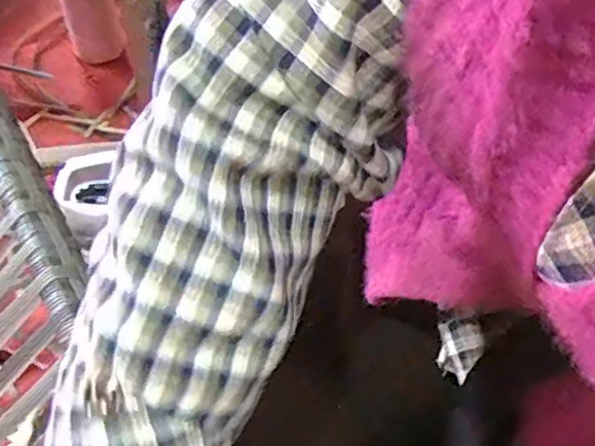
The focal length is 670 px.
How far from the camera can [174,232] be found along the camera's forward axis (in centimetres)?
23.5

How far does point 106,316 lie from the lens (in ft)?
0.781

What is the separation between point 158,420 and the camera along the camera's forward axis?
23.6cm

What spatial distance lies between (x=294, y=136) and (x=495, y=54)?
3.42 inches

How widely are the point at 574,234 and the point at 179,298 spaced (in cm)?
13.2

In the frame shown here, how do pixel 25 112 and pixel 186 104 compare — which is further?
pixel 25 112

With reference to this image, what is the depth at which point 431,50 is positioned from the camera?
0.198 metres

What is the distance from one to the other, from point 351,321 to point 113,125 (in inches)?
29.99

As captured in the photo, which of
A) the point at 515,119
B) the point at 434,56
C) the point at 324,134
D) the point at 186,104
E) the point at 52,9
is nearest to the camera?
the point at 515,119

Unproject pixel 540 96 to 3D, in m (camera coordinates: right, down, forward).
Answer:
(0.062, -0.032, 0.170)

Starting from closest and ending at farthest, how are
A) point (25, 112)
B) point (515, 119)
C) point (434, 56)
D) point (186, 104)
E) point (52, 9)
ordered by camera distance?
point (515, 119) → point (434, 56) → point (186, 104) → point (25, 112) → point (52, 9)

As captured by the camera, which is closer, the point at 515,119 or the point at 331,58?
the point at 515,119

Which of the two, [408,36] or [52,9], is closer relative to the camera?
[408,36]

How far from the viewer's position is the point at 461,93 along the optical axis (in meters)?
0.194

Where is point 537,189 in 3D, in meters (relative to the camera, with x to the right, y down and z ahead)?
(0.067, -0.009, 0.186)

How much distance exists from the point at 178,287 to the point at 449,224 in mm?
156

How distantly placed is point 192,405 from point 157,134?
9.7 cm

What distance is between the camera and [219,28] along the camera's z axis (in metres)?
0.222

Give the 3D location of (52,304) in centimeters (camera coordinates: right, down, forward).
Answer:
(-13.6, 4.5, 37.4)

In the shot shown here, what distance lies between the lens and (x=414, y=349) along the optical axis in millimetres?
363

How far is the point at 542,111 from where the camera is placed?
0.563 ft

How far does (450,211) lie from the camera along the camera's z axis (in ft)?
1.126

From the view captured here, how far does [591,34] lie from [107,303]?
0.176 meters
